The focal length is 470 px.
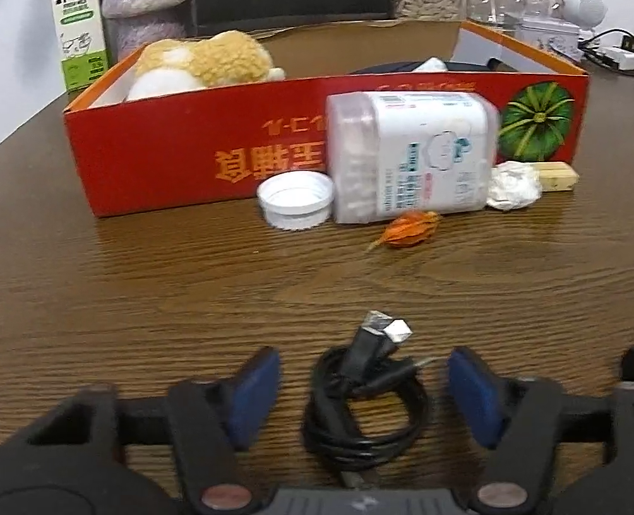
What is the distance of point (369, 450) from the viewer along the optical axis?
0.133 meters

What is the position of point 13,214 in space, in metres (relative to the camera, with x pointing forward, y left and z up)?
(0.301, 0.230, 0.030)

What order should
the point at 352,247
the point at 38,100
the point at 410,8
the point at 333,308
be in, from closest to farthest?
the point at 333,308
the point at 352,247
the point at 410,8
the point at 38,100

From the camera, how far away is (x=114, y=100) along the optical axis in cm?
30.4

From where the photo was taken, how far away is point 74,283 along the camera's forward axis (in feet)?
0.751

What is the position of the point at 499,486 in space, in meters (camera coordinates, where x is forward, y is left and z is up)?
(0.062, -0.027, -0.035)

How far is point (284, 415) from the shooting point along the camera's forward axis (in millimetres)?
161

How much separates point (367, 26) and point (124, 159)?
0.299 meters

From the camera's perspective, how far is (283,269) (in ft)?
0.744

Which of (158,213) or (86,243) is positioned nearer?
(86,243)

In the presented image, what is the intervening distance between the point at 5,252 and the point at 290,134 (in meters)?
0.201

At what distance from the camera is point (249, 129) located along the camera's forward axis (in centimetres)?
25.5

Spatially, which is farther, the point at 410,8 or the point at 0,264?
the point at 410,8

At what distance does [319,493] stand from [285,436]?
9.5cm

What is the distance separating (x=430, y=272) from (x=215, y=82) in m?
0.203

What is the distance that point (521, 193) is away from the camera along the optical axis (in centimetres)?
24.7

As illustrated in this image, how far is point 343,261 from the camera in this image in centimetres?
22.9

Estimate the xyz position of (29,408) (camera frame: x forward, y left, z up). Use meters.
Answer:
(0.163, 0.121, -0.063)

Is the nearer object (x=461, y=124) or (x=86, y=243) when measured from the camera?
(x=461, y=124)

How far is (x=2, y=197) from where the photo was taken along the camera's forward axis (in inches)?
13.01

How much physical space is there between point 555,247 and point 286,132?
0.526 feet

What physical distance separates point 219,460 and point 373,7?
62.2 cm

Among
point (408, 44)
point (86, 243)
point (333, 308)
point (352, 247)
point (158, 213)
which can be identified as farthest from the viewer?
point (408, 44)
